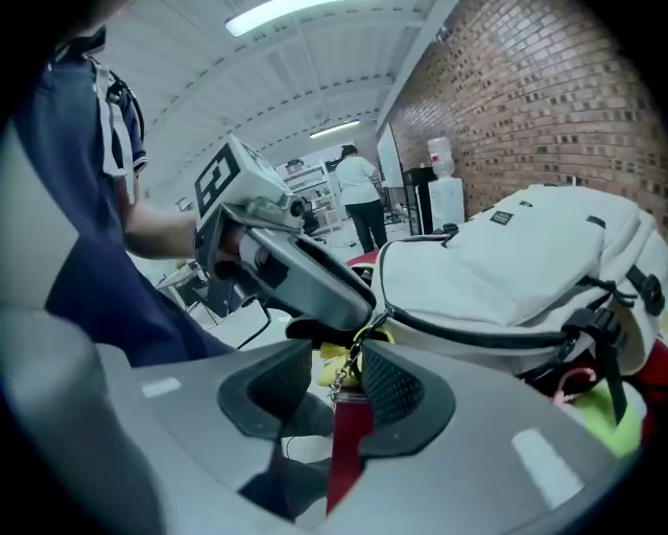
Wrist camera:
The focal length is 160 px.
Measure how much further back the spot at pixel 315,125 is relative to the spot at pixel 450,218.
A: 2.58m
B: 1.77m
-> B
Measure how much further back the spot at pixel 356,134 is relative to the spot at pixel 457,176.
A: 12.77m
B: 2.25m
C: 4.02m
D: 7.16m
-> B
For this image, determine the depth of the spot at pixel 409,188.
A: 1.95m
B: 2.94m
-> A
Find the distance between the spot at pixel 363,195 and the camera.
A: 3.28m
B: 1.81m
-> B
